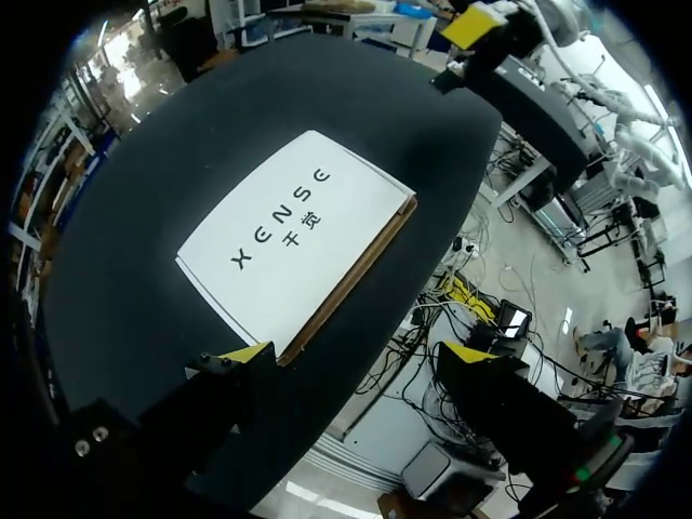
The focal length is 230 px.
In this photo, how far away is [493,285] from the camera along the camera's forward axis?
3.520 ft

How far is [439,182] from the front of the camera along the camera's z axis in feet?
0.895

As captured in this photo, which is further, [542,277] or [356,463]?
[542,277]

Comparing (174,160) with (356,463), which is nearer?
(174,160)

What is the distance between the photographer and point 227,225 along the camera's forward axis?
18.0cm

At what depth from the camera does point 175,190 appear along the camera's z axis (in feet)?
0.752

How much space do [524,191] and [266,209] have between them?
1.638 m

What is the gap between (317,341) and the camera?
20.3 cm

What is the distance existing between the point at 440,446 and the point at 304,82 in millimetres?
1244

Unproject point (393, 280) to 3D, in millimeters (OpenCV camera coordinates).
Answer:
(37, 13, 228)

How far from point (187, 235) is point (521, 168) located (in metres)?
1.949

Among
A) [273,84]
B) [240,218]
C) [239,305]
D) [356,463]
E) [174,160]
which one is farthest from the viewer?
[356,463]

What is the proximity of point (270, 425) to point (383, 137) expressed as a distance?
380mm

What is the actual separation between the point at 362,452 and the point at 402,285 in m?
0.906

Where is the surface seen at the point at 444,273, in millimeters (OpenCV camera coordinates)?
(424, 28, 1031)

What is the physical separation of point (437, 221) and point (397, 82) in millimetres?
339

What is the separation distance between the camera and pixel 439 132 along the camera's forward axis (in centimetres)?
30.8

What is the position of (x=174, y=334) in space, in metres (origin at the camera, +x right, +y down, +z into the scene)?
(-0.199, 0.074, 0.183)

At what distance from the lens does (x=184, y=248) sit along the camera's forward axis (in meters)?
0.169

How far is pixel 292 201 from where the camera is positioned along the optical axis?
7.63 inches

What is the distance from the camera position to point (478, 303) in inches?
39.48

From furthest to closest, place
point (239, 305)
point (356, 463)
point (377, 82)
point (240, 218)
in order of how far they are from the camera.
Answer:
point (356, 463), point (377, 82), point (240, 218), point (239, 305)

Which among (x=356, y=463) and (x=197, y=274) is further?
(x=356, y=463)
